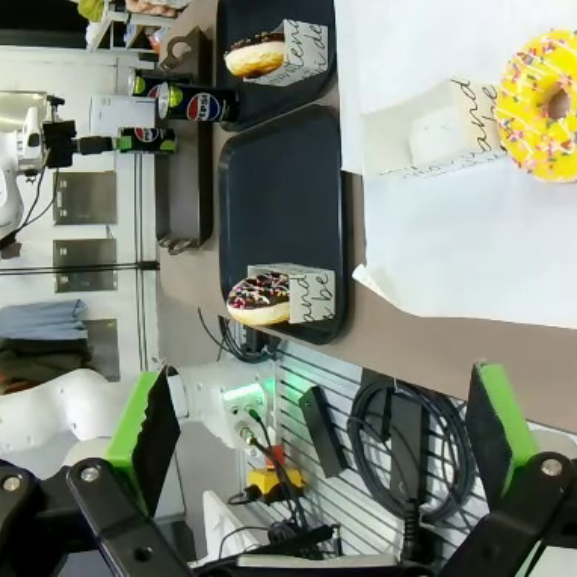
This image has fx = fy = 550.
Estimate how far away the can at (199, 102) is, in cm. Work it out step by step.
True span ≈ 12.0 cm
Edges: (154, 99), (237, 106)
Apparent span = √((237 - 154)² + (106 - 99)²) = 83 px
Distance = focal length × true span / apparent span = 550 × 12.0 / 83 = 79.5 cm
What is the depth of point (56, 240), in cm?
368.8
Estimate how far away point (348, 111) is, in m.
0.485
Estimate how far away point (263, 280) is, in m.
0.598
